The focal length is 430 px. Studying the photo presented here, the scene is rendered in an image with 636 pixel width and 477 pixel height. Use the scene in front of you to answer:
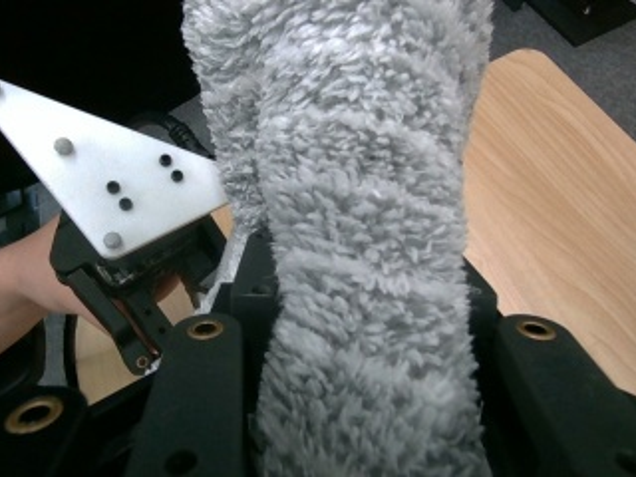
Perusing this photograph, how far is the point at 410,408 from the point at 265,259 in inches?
1.52

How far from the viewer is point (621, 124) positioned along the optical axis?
3.677 ft

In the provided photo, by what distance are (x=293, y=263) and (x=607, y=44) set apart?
1.523 meters

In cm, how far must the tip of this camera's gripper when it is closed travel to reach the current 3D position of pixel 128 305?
11.9

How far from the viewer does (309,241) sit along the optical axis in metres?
0.071

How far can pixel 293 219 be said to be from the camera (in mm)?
72

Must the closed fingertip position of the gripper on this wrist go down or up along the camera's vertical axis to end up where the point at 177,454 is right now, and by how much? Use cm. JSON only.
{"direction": "down", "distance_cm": 1.8}

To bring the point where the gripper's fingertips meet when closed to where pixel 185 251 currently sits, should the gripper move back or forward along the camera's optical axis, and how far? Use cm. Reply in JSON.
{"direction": "forward", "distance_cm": 9.1}

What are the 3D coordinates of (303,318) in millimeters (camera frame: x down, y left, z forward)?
(13, 2, 70)

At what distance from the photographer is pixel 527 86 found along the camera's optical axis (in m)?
0.465

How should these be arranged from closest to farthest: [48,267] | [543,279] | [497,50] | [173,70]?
[48,267] < [543,279] < [173,70] < [497,50]

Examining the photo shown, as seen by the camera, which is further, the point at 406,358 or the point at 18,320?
the point at 18,320

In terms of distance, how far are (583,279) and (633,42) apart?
3.968 feet

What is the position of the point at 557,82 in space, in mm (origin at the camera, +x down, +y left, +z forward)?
(-165, -253, 459)

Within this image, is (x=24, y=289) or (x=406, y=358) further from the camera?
(x=24, y=289)

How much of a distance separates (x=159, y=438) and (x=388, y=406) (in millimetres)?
32

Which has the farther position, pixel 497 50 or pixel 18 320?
pixel 497 50

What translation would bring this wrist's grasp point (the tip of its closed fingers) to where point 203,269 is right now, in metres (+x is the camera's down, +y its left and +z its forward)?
(0.008, 0.061, 0.094)

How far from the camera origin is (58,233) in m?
0.181

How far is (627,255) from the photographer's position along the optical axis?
14.73 inches

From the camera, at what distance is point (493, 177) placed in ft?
1.412

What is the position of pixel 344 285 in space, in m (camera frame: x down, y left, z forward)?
(0.007, -0.004, 0.069)

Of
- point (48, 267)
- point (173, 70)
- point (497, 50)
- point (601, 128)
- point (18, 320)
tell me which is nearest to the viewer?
point (48, 267)

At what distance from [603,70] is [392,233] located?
1442mm

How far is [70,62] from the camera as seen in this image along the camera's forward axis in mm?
1012

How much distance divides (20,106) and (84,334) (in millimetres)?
385

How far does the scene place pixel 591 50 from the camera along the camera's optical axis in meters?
1.232
